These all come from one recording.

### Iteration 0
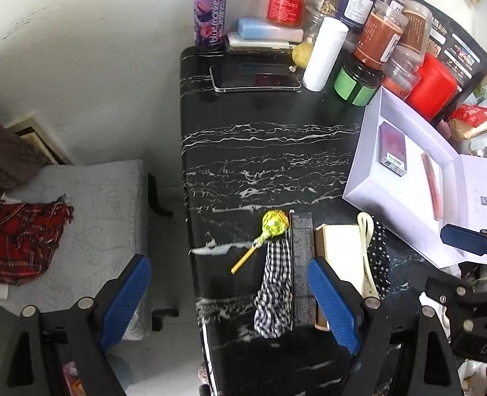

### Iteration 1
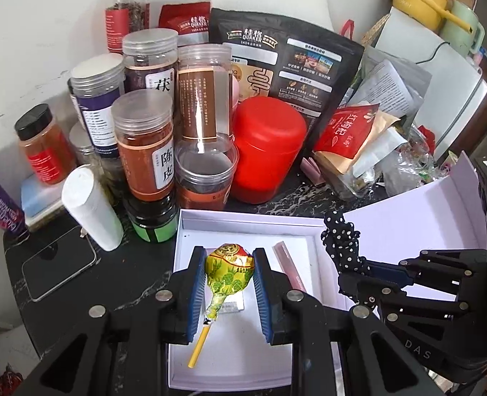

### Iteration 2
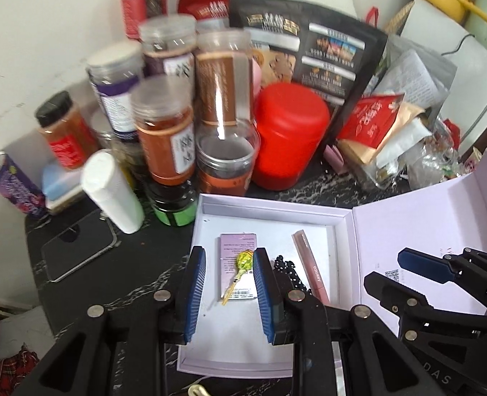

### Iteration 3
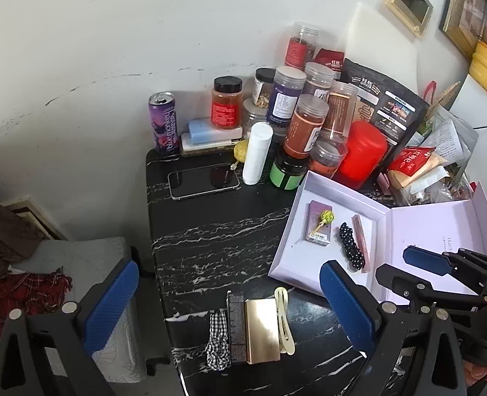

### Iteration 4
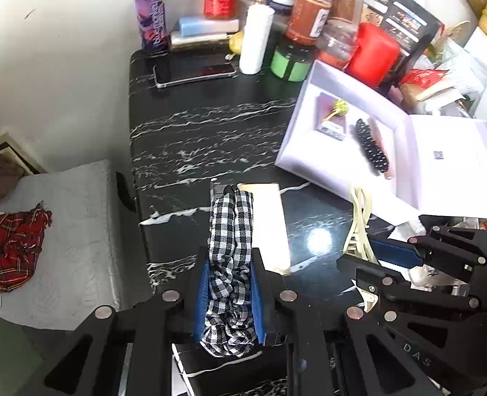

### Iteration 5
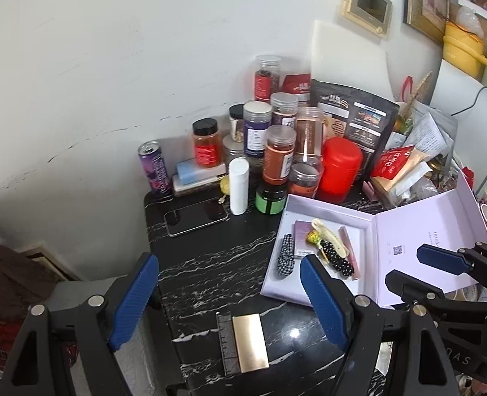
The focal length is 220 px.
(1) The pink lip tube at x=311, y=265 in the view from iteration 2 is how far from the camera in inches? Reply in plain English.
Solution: The pink lip tube at x=311, y=265 in the view from iteration 2 has a depth from the camera of 11.7 in.
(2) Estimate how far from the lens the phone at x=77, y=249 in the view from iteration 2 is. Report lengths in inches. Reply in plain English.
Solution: The phone at x=77, y=249 in the view from iteration 2 appears at a camera distance of 10.5 in.
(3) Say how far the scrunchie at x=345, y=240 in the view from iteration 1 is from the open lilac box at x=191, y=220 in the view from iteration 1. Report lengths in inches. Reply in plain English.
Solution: The real-world distance between the scrunchie at x=345, y=240 in the view from iteration 1 and the open lilac box at x=191, y=220 in the view from iteration 1 is approximately 8.0 in.
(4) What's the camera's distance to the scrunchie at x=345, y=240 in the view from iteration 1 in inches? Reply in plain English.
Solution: The photo places the scrunchie at x=345, y=240 in the view from iteration 1 at a depth of 6.4 in.
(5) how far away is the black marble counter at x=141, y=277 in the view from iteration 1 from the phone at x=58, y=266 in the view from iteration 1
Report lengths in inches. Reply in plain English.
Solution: A string stretched from the phone at x=58, y=266 in the view from iteration 1 to the black marble counter at x=141, y=277 in the view from iteration 1 would measure 5.5 in.
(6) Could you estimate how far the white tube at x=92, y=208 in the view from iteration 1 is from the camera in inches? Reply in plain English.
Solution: The range from the camera to the white tube at x=92, y=208 in the view from iteration 1 is 7.7 in.
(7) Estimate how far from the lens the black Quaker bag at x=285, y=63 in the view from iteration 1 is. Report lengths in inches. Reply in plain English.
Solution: From where the picture was taken, the black Quaker bag at x=285, y=63 in the view from iteration 1 is about 11.1 in away.
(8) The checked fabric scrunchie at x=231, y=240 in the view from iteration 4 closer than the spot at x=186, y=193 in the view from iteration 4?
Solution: yes
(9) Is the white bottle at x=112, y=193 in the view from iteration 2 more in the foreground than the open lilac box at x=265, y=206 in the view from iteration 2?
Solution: yes
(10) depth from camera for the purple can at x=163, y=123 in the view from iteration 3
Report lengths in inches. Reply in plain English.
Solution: The purple can at x=163, y=123 in the view from iteration 3 lies at roughly 16.4 in from the camera.
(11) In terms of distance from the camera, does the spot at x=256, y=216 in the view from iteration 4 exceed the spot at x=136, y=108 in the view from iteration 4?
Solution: no
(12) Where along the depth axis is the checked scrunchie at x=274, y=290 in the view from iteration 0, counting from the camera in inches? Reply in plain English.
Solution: The checked scrunchie at x=274, y=290 in the view from iteration 0 is at a depth of 7.1 in.
